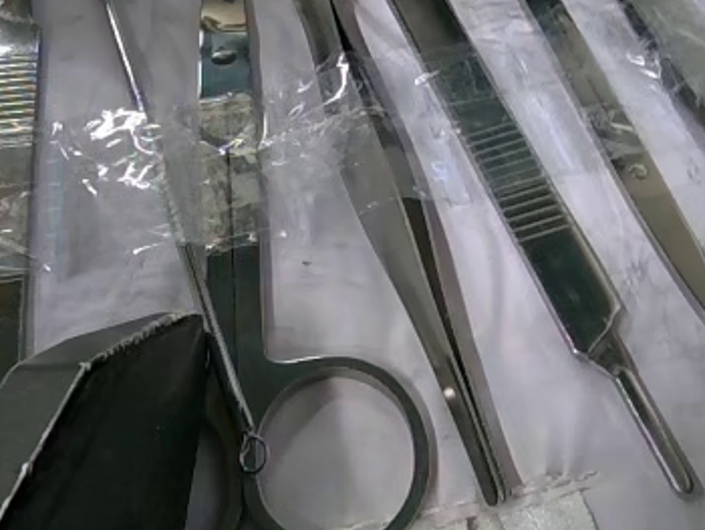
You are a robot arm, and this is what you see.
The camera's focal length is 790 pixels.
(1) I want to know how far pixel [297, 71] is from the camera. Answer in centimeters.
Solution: 13.4 centimeters.
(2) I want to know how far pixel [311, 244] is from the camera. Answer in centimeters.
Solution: 11.2 centimeters.
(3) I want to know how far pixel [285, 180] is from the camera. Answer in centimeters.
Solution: 11.9 centimeters.
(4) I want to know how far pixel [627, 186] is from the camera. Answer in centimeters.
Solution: 11.5 centimeters.
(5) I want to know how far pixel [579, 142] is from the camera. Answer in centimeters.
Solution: 12.1 centimeters.
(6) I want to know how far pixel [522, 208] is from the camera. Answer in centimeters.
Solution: 11.4 centimeters.
